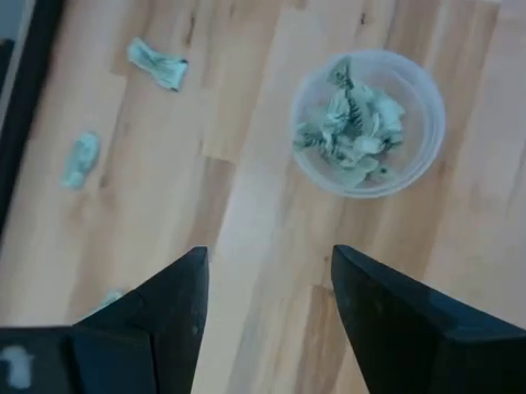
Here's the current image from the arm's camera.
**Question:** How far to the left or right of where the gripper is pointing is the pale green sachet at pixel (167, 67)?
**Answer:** left: 3.2 in

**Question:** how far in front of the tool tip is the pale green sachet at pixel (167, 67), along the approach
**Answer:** about 10.2 in

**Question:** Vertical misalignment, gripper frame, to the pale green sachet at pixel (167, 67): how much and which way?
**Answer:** up: 2.4 in

